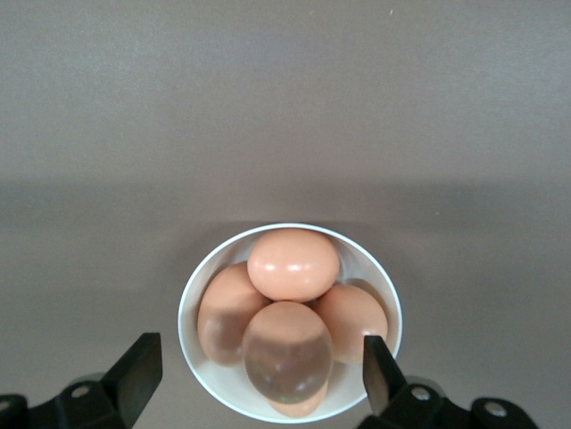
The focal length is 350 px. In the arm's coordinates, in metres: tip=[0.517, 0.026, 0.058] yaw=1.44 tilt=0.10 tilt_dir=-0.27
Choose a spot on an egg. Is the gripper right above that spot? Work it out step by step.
Egg: pixel (287, 351)
Where the gripper would land: (265, 341)
Offset right in the picture: about 0.011 m
Offset up in the picture: about -0.003 m
Picture right, in the arm's axes = (cos(yaw), sin(yaw)) = (cos(1.44), sin(1.44)) = (0.130, 0.991)
Picture up, in the arm's axes = (-sin(yaw), cos(yaw)) = (-0.991, 0.130)
Move = offset right * picture right + offset up * picture up = 0.011 * (0.130, 0.991) + (-0.003) * (-0.991, 0.130) = (0.004, 0.011) m
Goal = tip + move = (0.517, 0.026) + (0.004, 0.011) = (0.521, 0.037) m
Distance to move = sqrt(0.004^2 + 0.011^2) = 0.012 m
Lined up (within 0.02 m)? 0.012 < 0.02, so yes
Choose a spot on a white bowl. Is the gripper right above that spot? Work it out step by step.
White bowl: pixel (193, 300)
Where the gripper would land: (265, 341)
Offset right in the picture: about -0.041 m
Offset up in the picture: about 0.008 m
Picture right, in the arm's axes = (cos(yaw), sin(yaw)) = (cos(1.44), sin(1.44)) = (0.130, 0.991)
Picture up, in the arm's axes = (-sin(yaw), cos(yaw)) = (-0.991, 0.130)
Move = offset right * picture right + offset up * picture up = -0.041 * (0.130, 0.991) + 0.008 * (-0.991, 0.130) = (-0.013, -0.040) m
Goal = tip + move = (0.517, 0.026) + (-0.013, -0.040) = (0.504, -0.014) m
Distance to move = sqrt((-0.013)^2 + (-0.040)^2) = 0.042 m
Lined up (within 0.02 m)? 0.042 >= 0.02, so no
